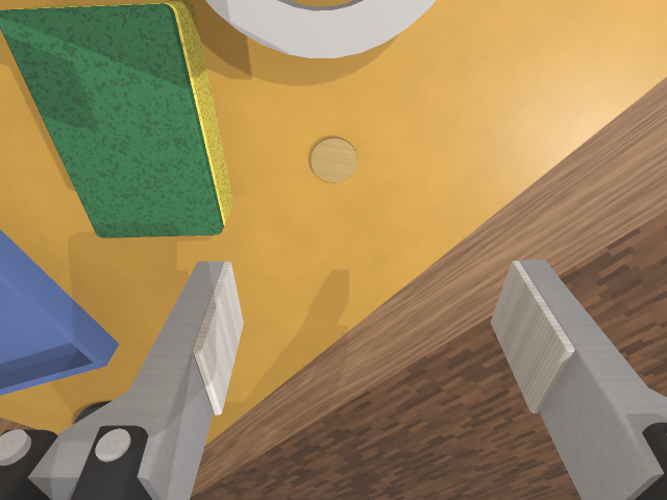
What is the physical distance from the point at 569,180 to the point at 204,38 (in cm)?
18.9

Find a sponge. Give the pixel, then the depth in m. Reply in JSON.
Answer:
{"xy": [127, 113], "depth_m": 0.149}

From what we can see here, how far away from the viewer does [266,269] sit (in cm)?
23.2

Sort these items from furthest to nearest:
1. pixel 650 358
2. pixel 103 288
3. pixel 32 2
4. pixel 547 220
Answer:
pixel 650 358, pixel 103 288, pixel 547 220, pixel 32 2

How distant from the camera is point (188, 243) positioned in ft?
0.726

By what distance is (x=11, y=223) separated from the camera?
213 mm

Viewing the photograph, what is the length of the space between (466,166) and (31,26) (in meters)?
0.186

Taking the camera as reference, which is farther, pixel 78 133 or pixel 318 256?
pixel 318 256

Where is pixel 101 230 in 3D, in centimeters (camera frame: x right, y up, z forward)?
(-10.9, 0.9, 18.0)

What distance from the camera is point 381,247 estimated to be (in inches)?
8.79

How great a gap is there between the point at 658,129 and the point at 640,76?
0.102 ft

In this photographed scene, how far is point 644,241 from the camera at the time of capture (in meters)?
1.038

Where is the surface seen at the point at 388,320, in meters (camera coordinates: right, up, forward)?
(0.037, -0.047, 0.258)

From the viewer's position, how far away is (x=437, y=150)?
0.189m

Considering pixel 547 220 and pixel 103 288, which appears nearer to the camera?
pixel 547 220

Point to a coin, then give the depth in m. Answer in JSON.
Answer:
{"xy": [334, 159], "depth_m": 0.190}

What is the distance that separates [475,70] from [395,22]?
0.168 feet

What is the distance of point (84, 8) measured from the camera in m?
0.130

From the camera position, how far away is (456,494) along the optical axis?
1.927m
